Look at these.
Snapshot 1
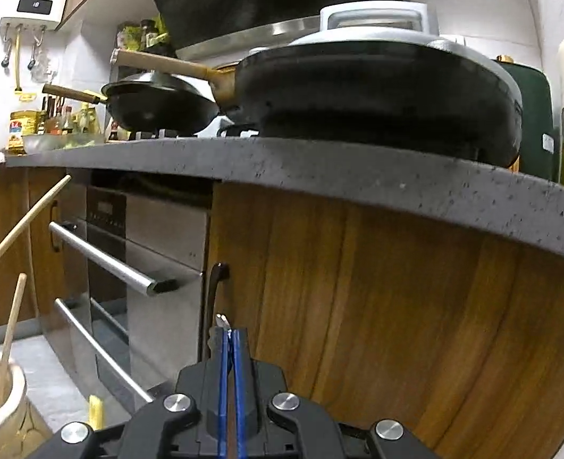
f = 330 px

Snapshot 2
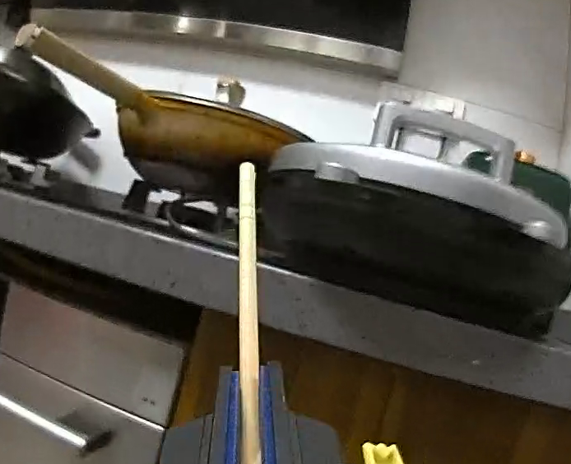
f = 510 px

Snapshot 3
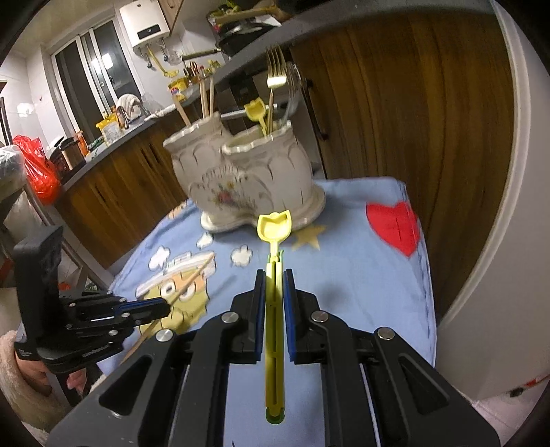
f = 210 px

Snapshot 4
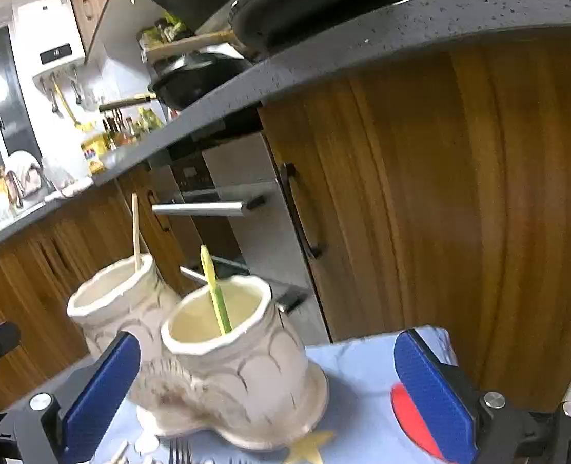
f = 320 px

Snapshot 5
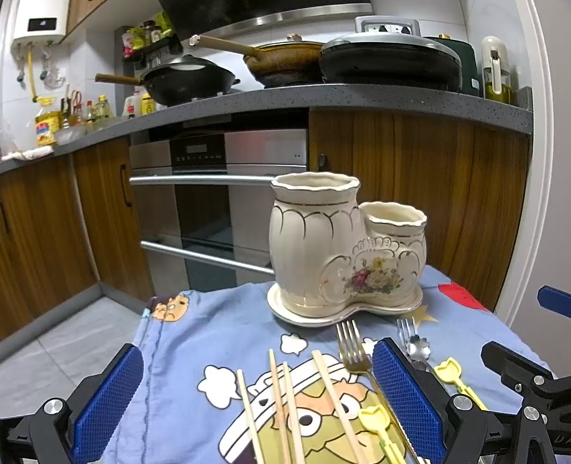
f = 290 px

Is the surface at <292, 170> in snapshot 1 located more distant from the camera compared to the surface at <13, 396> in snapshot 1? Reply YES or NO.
YES
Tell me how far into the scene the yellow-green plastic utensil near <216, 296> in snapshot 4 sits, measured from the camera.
215 millimetres
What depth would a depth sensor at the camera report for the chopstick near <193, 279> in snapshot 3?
251 millimetres
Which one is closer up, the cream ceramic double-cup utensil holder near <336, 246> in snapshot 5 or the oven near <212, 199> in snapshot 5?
The cream ceramic double-cup utensil holder
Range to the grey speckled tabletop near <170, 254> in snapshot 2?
391 millimetres
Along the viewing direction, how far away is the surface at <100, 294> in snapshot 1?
596 millimetres
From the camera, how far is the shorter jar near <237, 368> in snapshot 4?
172 millimetres
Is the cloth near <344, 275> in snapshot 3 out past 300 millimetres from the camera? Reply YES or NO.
NO
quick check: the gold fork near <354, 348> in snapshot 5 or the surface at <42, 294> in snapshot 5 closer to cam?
The gold fork near <354, 348> in snapshot 5
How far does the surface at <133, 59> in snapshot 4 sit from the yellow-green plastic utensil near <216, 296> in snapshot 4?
1815 millimetres
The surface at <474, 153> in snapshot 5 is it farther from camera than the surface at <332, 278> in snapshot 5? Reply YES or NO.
YES
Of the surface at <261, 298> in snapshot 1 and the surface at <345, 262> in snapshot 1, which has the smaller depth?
The surface at <345, 262> in snapshot 1
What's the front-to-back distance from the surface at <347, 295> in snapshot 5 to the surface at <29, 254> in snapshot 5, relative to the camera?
540 millimetres
